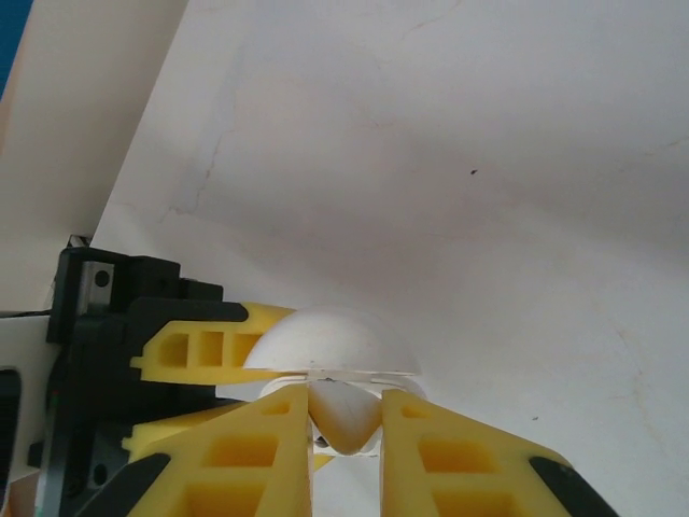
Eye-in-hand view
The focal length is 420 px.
Comparing point (142,434) with point (600,290), the object at greater depth is point (600,290).
Comparing point (294,187) and point (17,264), the more distant object is point (17,264).
The z-distance from the camera to point (229,148) is 41.4 cm.
Taking depth into account, point (229,148) and point (600,290) are 33.9 cm apart.
Point (28,410) lies at roughly 13.9 cm from the camera.
The depth of point (493,134) is 24.9 cm.
The vector from point (493,134) to point (142,434) has a length of 23.1 cm.
Straight-line distance, point (17,264) to point (294,187): 49.4 cm.
